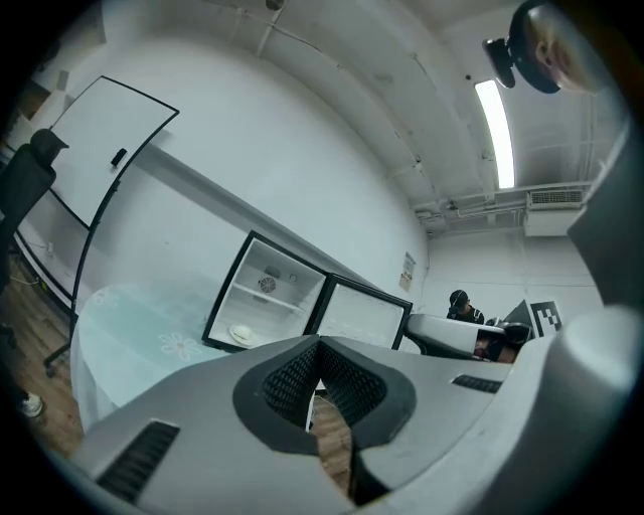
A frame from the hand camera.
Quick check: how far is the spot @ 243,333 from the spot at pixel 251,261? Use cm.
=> approximately 34.4 centimeters
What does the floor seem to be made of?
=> Wood or wood-look planks
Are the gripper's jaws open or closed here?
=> Partly open
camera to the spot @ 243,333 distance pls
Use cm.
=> approximately 55.5 centimeters
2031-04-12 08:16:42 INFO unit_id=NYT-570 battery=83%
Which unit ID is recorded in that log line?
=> The unit ID recorded is NYT-570.
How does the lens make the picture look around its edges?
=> Curved, with dark corners, like a fisheye
